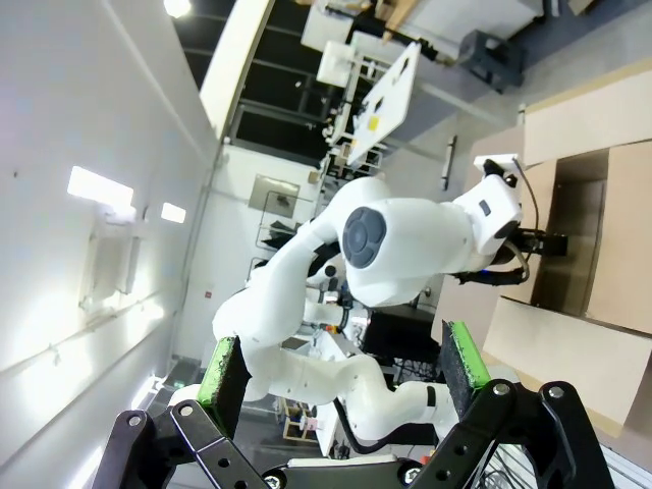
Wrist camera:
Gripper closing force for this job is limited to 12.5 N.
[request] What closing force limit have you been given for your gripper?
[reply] 12.5 N
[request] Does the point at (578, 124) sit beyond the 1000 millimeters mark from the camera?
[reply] Nope.
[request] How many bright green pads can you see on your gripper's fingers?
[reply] There are two green pads, one on each finger.
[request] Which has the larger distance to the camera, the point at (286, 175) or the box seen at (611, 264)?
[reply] The point at (286, 175) is the farther one.
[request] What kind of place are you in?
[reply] A robotics lab or workshop
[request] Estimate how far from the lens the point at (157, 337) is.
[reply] Roughly 2819 millimeters from the viewpoint.
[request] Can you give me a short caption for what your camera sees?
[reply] A tilted wrist-camera view of a white robot arm beside an open cardboard box in a lab.
